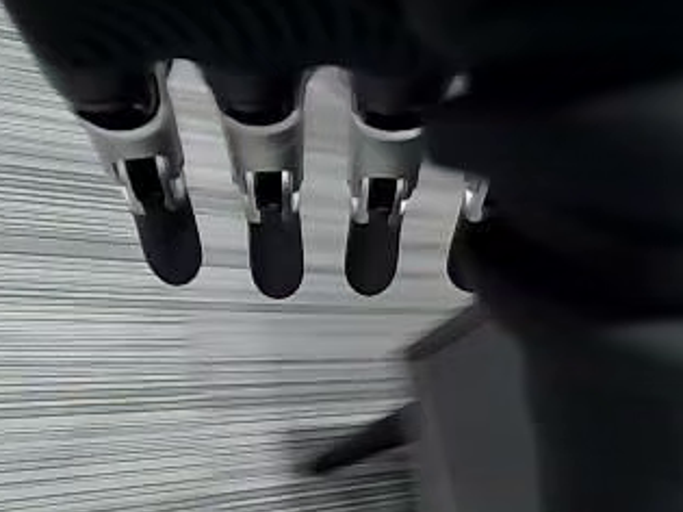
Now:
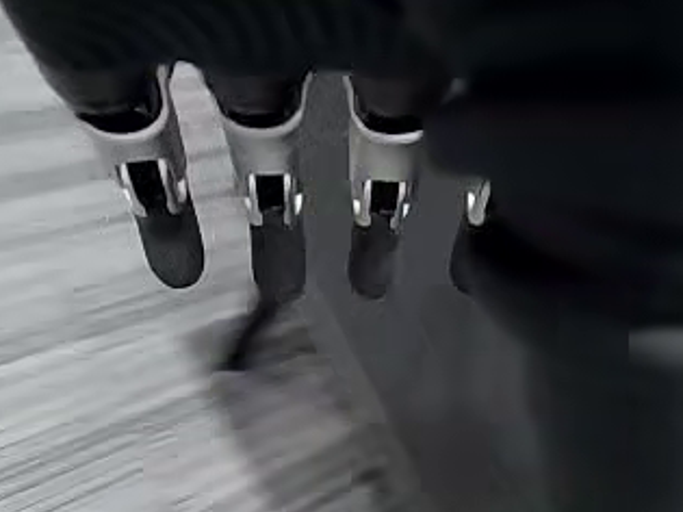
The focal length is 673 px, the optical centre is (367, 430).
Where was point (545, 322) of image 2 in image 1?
on the gripper
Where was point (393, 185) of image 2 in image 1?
on the gripper
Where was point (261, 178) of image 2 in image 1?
on the gripper
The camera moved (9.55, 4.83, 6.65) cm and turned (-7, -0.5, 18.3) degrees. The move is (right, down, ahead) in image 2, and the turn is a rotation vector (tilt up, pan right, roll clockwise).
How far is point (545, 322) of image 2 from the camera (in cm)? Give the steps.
Same point in image 1: it moves with the camera, so can't triangulate
Depth by eye ~ 6.0 cm
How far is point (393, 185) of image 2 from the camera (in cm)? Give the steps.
Same point in image 1: it moves with the camera, so can't triangulate
Depth by eye ~ 14.9 cm
